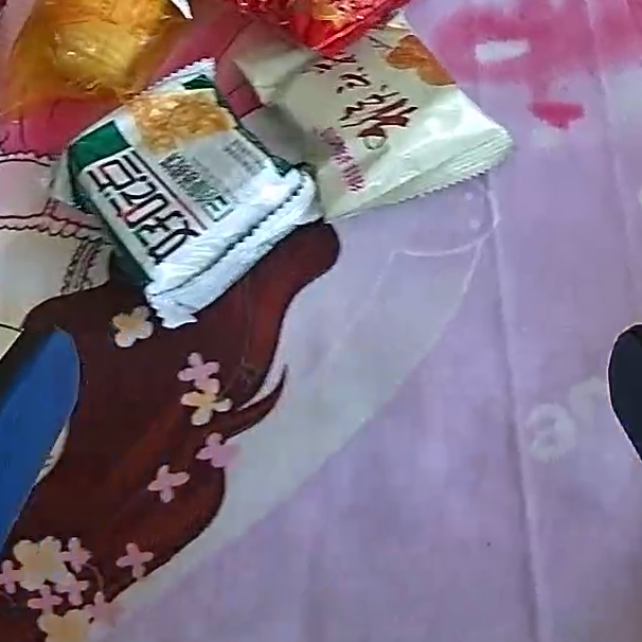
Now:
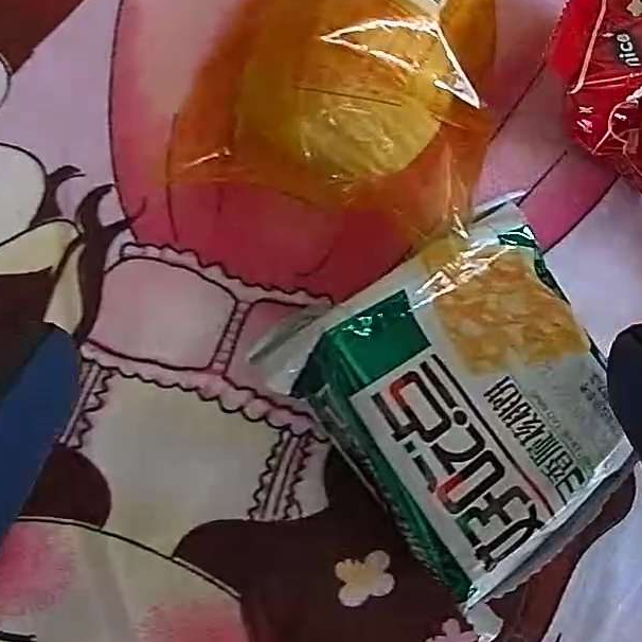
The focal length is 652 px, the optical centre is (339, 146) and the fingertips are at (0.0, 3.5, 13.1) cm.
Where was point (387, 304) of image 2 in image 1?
[102, 129]
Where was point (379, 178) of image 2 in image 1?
[116, 73]
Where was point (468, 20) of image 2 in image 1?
out of view
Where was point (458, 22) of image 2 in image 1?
out of view
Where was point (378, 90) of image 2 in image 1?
[89, 22]
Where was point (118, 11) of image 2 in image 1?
out of view
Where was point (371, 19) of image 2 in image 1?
out of view
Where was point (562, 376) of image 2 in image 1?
[211, 145]
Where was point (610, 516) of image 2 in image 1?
[316, 266]
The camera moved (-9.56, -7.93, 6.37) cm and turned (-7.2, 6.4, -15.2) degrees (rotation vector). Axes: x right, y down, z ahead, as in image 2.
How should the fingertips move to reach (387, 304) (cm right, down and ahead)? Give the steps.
Match in image 1: (102, 129)
Lens distortion: small
Corrected for the turn = (102, 129) rotated by (7.2, -6.4, 15.2) degrees = (36, -32)
Disparity in x = 36 - 387 = -351 px
Pixels from centre = 36 - 339 = -303 px
Depth = (focal length * move right - pixels from centre * move ahead) / disparity = (652 * (-9.56) - (-303) * 6.37) / (-351) = (-6233.12 - (-1930.11)) / (-351) = -4303.01 / (-351) = 12.3 cm
Right of the camera = (x - centre x) * depth / focal length = (387 - 339) * 12.3 / 652 = 0.9 cm
Down from the camera = (y - centre y) * depth / focal length = (304 - 146) * 12.3 / 652 = 3.0 cm
Offset = (right, down, depth) - fingertips = (0.9, 3.0, 12.3) - (0.0, 3.5, 13.1) = (0.9, -0.5, -0.8) cm
Is that point where the fingertips would close? yes
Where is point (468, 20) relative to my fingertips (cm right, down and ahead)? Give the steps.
Match in image 1: out of view, so can't triangulate
Estimated depth ~ 13.8 cm
Right of the camera = (x - centre x) * depth / focal length = (468 - 339) * 13.8 / 652 = 2.7 cm
Down from the camera = (y - centre y) * depth / focal length = (20 - 146) * 13.8 / 652 = -2.7 cm
Offset = (right, down, depth) - fingertips = (2.7, -2.7, 13.8) - (0.0, 3.5, 13.1) = (2.7, -6.2, 0.7) cm
Is that point where the fingertips would close? no
